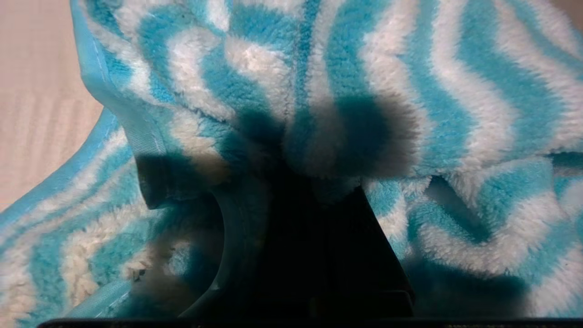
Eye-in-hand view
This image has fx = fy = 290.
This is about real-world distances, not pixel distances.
(1) Please determine how far apart the spot at (30, 181) and the spot at (65, 18) are.
Solution: 58 millimetres
(2) how far is the spot at (45, 121) from the spot at (64, 128) in real life
Solution: 6 millimetres
(3) How far does the spot at (43, 143) sit from the spot at (22, 116)?
Solution: 10 millimetres
